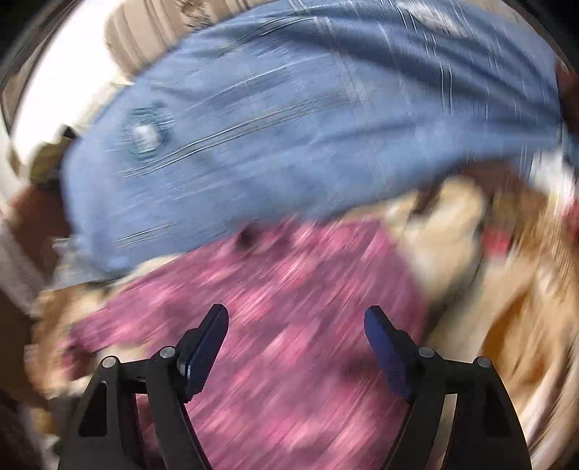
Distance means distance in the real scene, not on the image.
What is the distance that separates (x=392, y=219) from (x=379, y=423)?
277mm

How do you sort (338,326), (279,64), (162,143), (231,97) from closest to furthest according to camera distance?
(338,326) < (279,64) < (231,97) < (162,143)

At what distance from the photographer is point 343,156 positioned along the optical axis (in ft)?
1.041

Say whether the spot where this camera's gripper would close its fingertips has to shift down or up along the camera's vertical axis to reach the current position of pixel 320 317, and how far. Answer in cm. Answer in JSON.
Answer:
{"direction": "down", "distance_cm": 4.6}

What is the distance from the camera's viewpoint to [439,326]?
20.1 cm

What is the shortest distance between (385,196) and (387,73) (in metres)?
0.207

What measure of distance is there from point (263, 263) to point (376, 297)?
18.3 centimetres

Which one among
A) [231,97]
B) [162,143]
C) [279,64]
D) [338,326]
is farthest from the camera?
[162,143]

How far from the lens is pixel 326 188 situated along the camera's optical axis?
34.3 cm

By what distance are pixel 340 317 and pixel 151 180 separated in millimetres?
451

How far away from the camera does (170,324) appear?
0.299 meters

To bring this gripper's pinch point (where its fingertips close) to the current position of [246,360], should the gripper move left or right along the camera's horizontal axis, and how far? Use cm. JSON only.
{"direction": "left", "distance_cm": 6.0}

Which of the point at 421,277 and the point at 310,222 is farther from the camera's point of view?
the point at 310,222

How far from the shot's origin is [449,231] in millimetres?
272

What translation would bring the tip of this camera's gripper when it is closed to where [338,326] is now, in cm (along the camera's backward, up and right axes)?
(-10.1, -5.0, 4.8)

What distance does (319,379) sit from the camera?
204 millimetres

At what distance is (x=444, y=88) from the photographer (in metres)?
0.219

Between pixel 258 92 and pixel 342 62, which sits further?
pixel 258 92

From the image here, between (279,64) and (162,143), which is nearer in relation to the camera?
(279,64)

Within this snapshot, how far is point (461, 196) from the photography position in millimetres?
256

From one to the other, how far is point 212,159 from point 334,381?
38.6cm

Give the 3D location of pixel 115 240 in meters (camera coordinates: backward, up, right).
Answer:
(-0.476, 0.020, -0.501)

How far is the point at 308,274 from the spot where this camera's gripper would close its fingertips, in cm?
19.8

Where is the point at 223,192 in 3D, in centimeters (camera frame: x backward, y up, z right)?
(-38.2, 10.1, -12.8)

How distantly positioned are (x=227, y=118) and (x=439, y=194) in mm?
370

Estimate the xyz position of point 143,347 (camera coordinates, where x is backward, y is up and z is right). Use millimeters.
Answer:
(-325, -192, -290)

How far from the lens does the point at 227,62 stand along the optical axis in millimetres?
271
